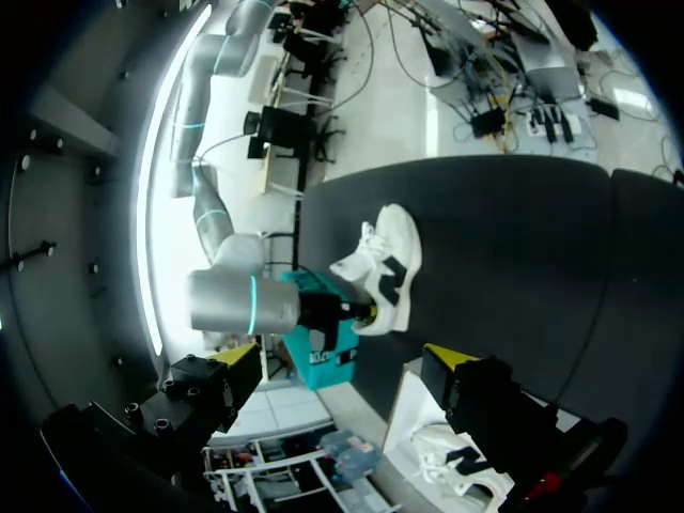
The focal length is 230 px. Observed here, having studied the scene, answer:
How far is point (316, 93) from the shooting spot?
9.678 feet

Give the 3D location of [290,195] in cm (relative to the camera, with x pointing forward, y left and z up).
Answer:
(325.7, 81.3, 103.3)

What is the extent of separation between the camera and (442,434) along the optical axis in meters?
0.321

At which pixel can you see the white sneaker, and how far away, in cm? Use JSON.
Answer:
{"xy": [381, 266], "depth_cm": 43.4}

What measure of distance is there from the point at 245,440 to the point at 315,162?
3.995 metres

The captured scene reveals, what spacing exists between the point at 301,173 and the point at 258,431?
3811 millimetres

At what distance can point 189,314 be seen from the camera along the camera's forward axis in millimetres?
267

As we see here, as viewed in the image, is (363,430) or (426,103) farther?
(363,430)

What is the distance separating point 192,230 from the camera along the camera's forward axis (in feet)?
8.734

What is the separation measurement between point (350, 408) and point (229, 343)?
227.5 cm

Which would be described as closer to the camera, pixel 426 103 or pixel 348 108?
pixel 426 103

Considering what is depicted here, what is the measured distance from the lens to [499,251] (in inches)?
11.70

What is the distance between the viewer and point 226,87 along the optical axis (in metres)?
2.320

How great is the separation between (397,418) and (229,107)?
3.842 meters

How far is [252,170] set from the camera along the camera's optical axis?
287.9 centimetres

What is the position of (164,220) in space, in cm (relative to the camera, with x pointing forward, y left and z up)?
(242.4, 255.5, 60.3)

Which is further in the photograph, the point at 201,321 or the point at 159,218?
the point at 159,218

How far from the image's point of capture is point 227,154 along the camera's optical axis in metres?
2.645
